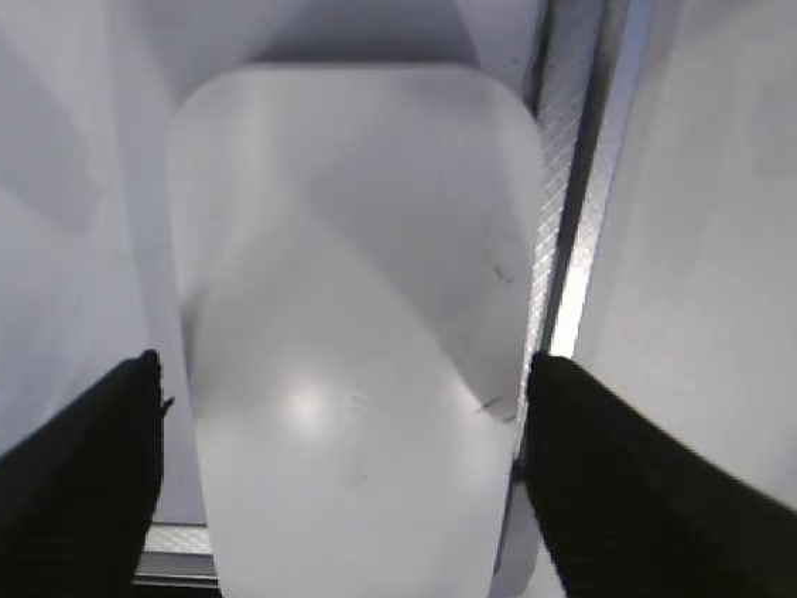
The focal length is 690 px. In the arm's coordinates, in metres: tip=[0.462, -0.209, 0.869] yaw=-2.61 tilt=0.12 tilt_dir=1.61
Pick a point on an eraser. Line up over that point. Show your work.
Eraser: at (352, 299)
Spot straight below the gripper: (342, 378)
Gap right in the picture ≈ 0.001 m
Gap up in the picture ≈ 0.016 m
Picture right, in the arm's axes = (cos(yaw), sin(yaw)) = (cos(-2.61), sin(-2.61)) = (-0.862, -0.507)
Picture up, in the arm's axes = (-sin(yaw), cos(yaw)) = (0.507, -0.862)
Move = gap right * picture right + gap up * picture up = 0.001 * (-0.862, -0.507) + 0.016 * (0.507, -0.862) = (0.007, -0.014) m
New position = tip + move = (0.462, -0.209) + (0.007, -0.014) = (0.469, -0.223) m
Length of the move = sqrt(0.007^2 + (-0.014)^2) = 0.016 m
Lined up already (within 0.02 m)? 0.016 < 0.02, so yes
